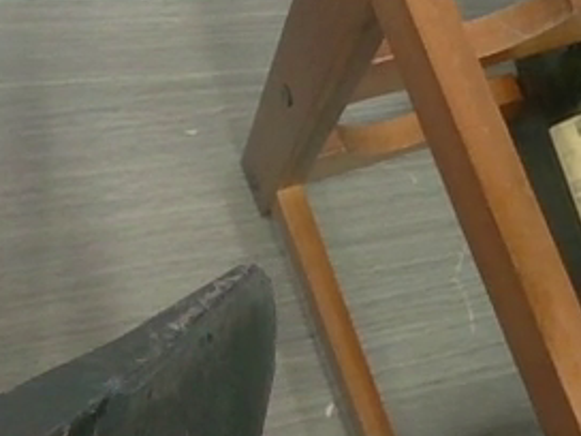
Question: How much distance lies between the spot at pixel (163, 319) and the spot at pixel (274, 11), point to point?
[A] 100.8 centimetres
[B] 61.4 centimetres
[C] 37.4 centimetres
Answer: C

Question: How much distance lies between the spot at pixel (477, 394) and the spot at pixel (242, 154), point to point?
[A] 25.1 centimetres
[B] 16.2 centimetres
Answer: B

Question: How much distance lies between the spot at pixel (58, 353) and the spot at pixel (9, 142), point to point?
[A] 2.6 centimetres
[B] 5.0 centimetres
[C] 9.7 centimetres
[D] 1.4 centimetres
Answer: C

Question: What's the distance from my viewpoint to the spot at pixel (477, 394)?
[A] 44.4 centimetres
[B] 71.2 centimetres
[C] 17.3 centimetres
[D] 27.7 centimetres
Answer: A

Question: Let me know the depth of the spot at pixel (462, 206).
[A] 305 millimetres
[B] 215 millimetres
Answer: B

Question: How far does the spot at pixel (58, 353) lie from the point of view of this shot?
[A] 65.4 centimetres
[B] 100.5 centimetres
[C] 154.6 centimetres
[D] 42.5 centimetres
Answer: D

